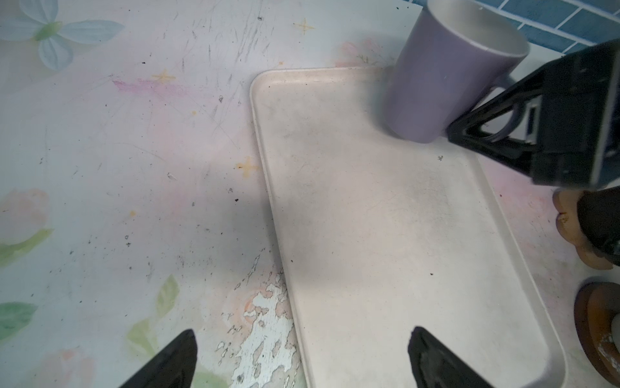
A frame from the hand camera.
Would you say the tray at (399, 249) is left or right of the gripper? -> Right.
How far forward along the approach axis does the tray at (399, 249) sit relative to the gripper's fingertips? -> 12.8 centimeters.
